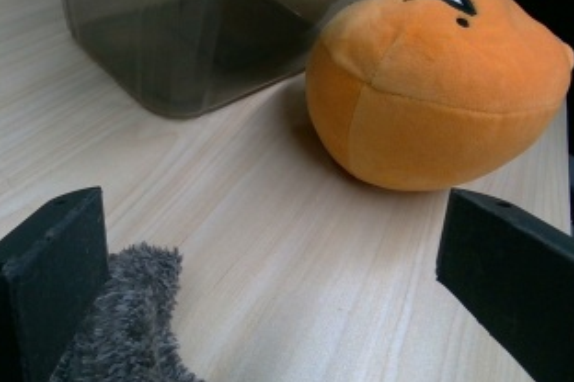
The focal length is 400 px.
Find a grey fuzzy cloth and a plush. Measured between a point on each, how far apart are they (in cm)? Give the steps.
Grey fuzzy cloth: pixel (118, 364), depth ≈ 11.2 cm
Plush: pixel (438, 74), depth ≈ 16.6 cm
Offset in the image plane ≈ 15.2 cm
Depth offset = 16.6 - 11.2 = 5.4 cm
Straight-line distance = √(offset in the image plane² + depth offset²) = √(15.2² + 5.4²) = 16.1 cm
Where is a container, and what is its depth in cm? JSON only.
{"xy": [197, 28], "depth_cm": 18.9}
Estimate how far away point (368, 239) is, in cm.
21.4
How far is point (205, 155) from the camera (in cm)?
22.9
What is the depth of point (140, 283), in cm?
14.2
